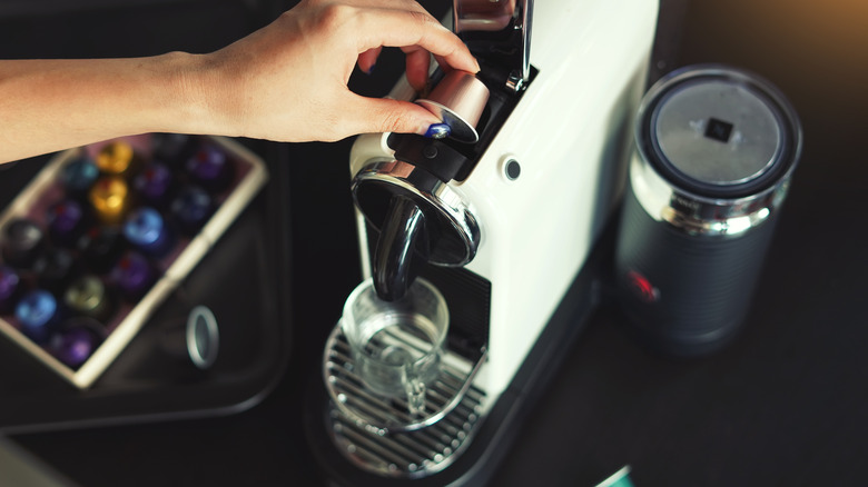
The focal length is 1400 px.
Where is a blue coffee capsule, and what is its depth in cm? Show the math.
Position in the image: (38, 315)
Opposite edges: (37, 289), (39, 343)
Span in the image = sqrt((39 - 37)^2 + (343 - 289)^2) = 54 px
Real span: about 3.5 cm
Depth = focal length * real span / span in the image = 1400 * 3.5 / 54 = 90.7 cm
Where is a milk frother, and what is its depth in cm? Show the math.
Position in the image: (702, 204)
Opposite edges: (671, 353), (731, 68)
Span in the image = sqrt((731 - 671)^2 + (353 - 68)^2) = 291 px
Real span: about 17.1 cm
Depth = focal length * real span / span in the image = 1400 * 17.1 / 291 = 82.3 cm
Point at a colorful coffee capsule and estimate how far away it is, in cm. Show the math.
Position in the image: (77, 340)
Opposite edges: (55, 356), (100, 324)
Span in the image = sqrt((100 - 55)^2 + (356 - 324)^2) = 55 px
Real span: about 3.7 cm
Depth = focal length * real span / span in the image = 1400 * 3.7 / 55 = 94.2 cm
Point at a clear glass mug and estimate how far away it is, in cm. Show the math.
Position in the image: (397, 339)
Opposite edges: (371, 279), (413, 414)
Span in the image = sqrt((413 - 371)^2 + (414 - 279)^2) = 141 px
Real span: about 8.4 cm
Depth = focal length * real span / span in the image = 1400 * 8.4 / 141 = 83.4 cm
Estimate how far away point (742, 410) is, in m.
0.899
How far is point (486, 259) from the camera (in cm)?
76.3
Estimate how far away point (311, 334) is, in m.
0.943
